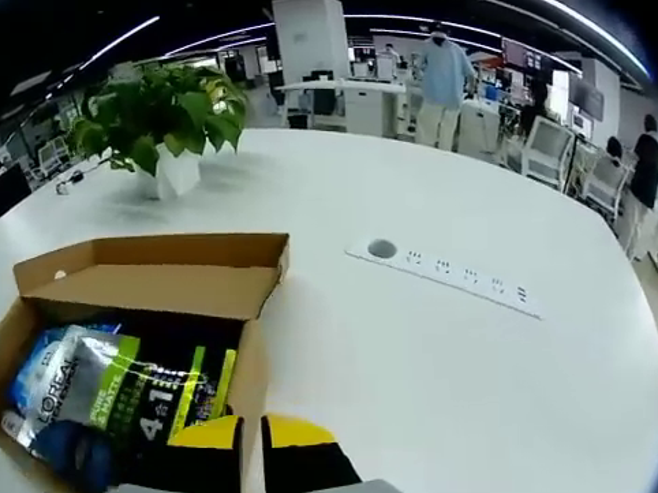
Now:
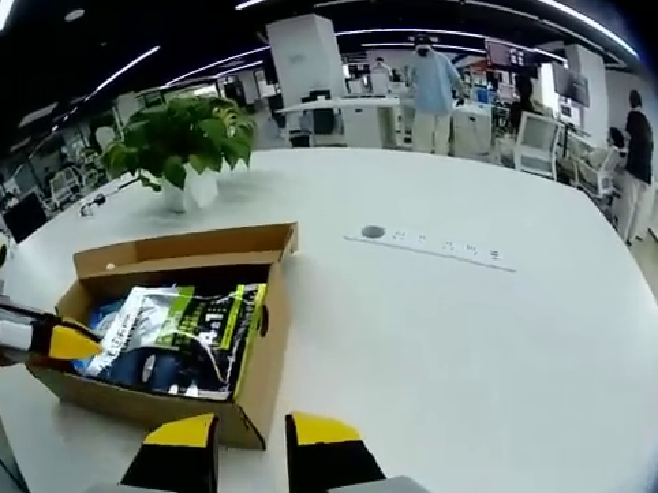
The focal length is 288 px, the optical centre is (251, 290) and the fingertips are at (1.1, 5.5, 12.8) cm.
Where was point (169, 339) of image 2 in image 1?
[105, 418]
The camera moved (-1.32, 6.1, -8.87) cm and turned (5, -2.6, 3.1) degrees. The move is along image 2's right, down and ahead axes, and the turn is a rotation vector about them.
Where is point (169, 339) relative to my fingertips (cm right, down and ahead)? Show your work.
Same point in image 1: (105, 418)
Lens distortion: too large to triangulate
Depth ≈ 24.7 cm
Right of the camera ≈ -7.2 cm
Down from the camera ≈ 4.3 cm
Offset = (right, down, depth) − fingertips = (-7.2, 4.3, 24.7) − (1.1, 5.5, 12.8) = (-8.3, -1.2, 11.9) cm
Is that point where the fingertips would close? no
